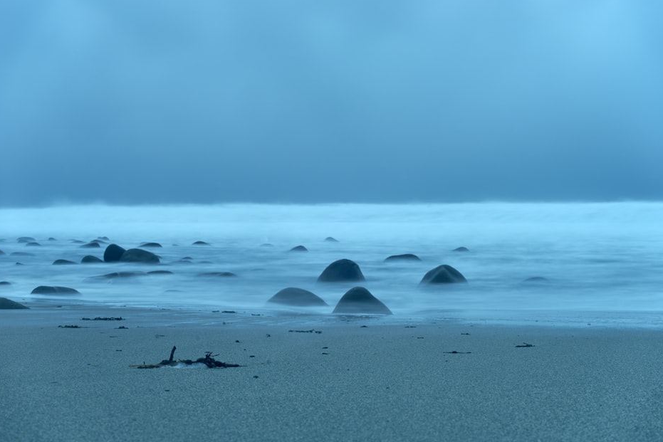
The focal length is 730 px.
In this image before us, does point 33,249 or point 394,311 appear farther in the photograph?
point 33,249

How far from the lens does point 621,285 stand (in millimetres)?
13529

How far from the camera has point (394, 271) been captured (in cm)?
1598

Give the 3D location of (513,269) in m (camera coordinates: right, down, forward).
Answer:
(4.31, 1.15, 17.13)

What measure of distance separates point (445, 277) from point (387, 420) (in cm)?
978

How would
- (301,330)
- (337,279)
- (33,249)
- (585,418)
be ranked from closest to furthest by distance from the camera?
(585,418) < (301,330) < (337,279) < (33,249)

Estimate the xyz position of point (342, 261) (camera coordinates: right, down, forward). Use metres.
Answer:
(0.21, 0.73, 13.06)

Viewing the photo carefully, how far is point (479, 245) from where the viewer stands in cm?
2539

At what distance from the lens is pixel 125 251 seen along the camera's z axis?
1724 centimetres

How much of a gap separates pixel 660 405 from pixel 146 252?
1526 centimetres

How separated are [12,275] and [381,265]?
8191 mm

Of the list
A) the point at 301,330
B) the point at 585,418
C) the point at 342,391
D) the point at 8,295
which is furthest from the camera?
the point at 8,295

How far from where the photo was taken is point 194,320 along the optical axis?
7004mm

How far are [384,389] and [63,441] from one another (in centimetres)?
143

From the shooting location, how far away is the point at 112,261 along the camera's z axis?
16.8 metres

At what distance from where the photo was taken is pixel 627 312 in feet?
27.8

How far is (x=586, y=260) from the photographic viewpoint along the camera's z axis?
61.2 ft

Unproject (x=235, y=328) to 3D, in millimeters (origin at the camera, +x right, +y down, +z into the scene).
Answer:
(-813, 910, 6152)

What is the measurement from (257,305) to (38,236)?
33990mm

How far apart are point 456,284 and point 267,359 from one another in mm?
8380

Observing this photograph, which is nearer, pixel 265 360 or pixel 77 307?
pixel 265 360

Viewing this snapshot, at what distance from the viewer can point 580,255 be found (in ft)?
65.9
